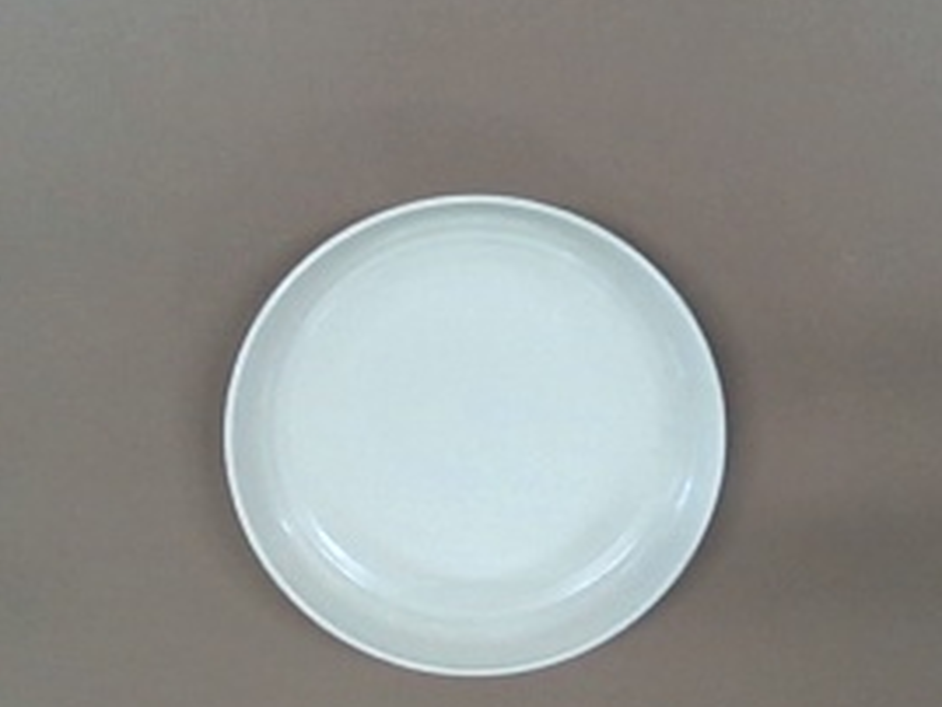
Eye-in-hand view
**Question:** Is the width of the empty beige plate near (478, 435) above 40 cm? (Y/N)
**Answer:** N

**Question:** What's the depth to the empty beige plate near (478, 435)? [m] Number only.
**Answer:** 0.559

